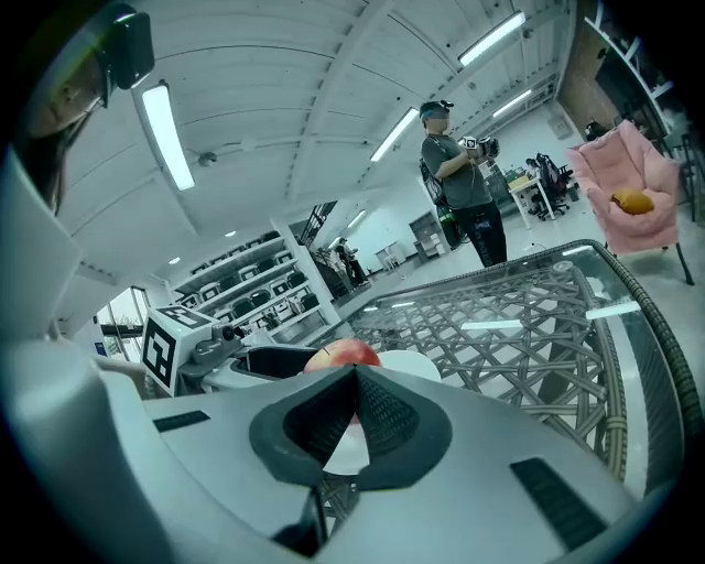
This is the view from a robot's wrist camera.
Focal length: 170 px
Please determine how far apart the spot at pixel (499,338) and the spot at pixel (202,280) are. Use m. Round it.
3.2 m
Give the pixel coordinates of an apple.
(344,354)
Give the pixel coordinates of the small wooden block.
not found
